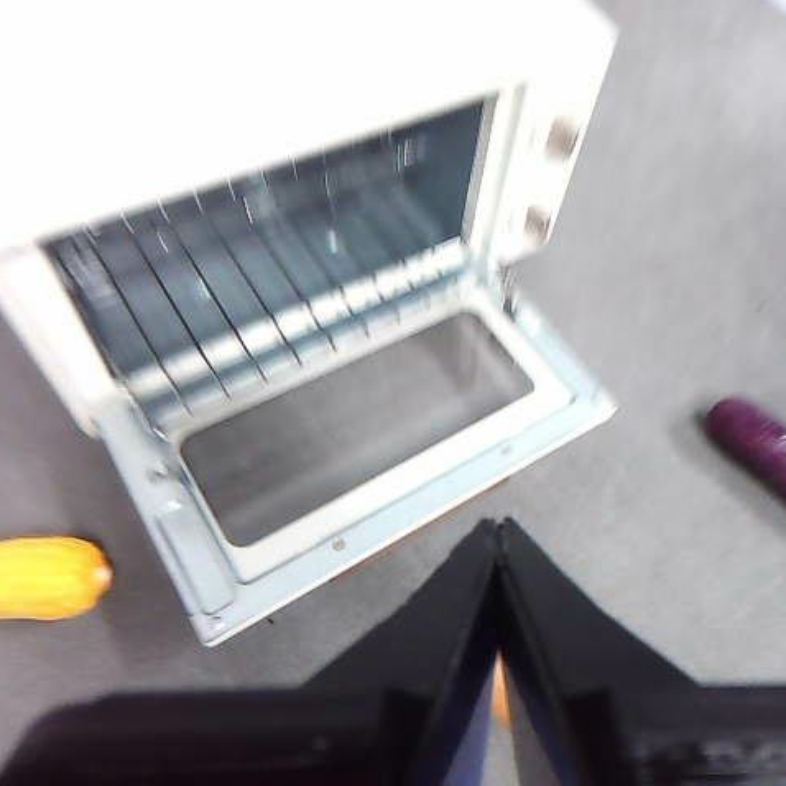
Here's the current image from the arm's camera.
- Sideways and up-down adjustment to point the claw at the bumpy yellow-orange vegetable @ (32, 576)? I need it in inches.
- left 9.8 in; down 6.4 in
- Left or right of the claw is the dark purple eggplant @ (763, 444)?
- right
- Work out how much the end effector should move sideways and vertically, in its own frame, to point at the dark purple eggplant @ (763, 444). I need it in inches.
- right 7.4 in; down 5.8 in
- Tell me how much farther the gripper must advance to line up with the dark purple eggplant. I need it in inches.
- 14.8 in
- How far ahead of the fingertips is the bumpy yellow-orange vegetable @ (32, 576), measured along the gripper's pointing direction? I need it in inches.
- 9.3 in
